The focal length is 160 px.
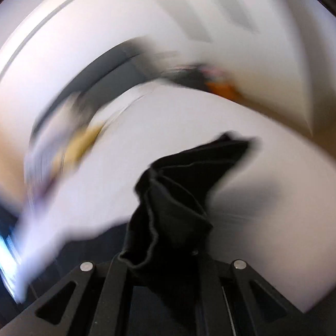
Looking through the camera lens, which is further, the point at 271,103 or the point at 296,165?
the point at 271,103

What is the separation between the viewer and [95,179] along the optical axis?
0.599 m

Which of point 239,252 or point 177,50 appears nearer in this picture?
point 239,252

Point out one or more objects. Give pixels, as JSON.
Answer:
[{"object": "black pants", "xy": [173, 201]}]

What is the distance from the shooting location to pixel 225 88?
62.60 inches

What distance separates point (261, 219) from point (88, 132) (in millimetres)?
1190

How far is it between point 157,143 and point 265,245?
426mm

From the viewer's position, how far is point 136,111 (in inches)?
41.56

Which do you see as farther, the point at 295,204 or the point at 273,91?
the point at 273,91

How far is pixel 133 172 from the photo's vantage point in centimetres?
46.7

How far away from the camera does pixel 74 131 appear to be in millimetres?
1371

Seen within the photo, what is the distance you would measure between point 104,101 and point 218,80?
135.8 cm

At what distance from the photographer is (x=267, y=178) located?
22.0cm

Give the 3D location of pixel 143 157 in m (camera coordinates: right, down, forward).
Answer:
(-0.077, -0.035, 0.500)

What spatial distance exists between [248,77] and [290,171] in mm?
1547

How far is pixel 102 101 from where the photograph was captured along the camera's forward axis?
1710 mm

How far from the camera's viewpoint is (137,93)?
1460 millimetres

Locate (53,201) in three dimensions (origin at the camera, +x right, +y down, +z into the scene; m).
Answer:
(-0.708, 0.199, 0.787)
